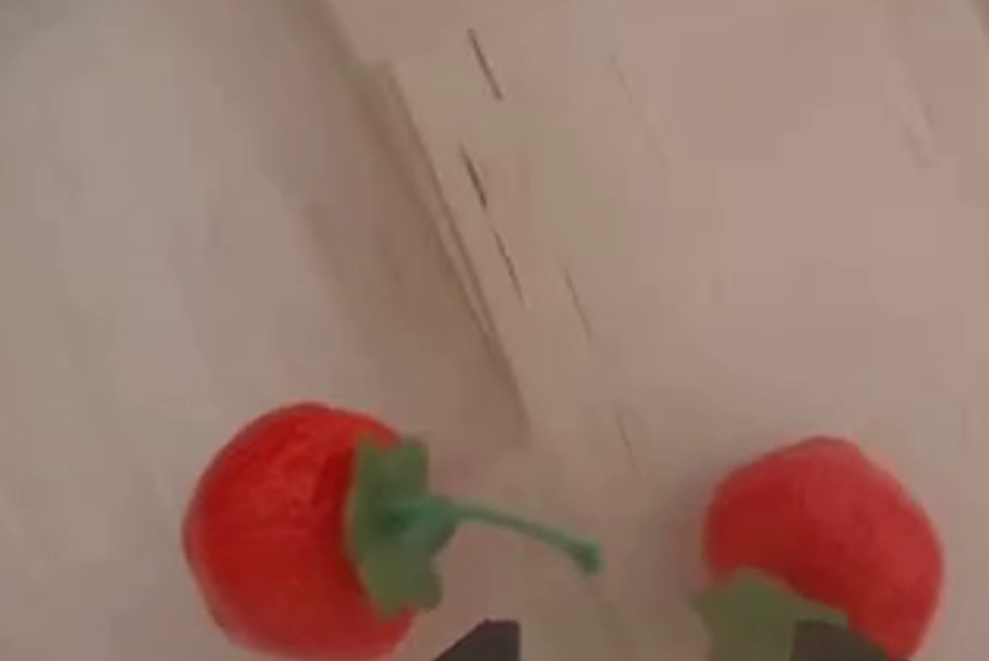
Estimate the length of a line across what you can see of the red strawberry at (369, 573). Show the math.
Real size ≈ 3.1 cm
Edge pixels: (317, 660), (426, 478)
Size in pixels = √((426 - 317)² + (660 - 478)²) = 212 px
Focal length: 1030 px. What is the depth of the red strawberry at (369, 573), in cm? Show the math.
Depth = focal length · real size / size in pixels = 1030 · 3.1 / 212 = 15.1 cm
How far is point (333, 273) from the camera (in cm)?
18.1
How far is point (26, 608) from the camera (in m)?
0.172
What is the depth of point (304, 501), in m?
0.144
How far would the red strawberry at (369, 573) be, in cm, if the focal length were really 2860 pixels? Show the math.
Depth = focal length · real size / size in pixels = 2860 · 3.1 / 212 = 41.8 cm
